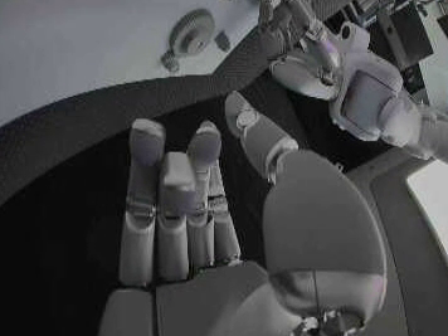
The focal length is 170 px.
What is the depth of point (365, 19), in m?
0.779
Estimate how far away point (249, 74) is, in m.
0.624
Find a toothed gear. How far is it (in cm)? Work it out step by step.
Position in the image: (193, 33)
Edges: (173, 53), (211, 15)
Size in the image = √((211 - 173)² + (53 - 15)²) = 54 px
Actual size ≈ 5.7 cm
Distance = focal length × actual size / size in the image = 170 × 5.7 / 54 = 17.9 cm
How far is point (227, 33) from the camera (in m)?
0.247
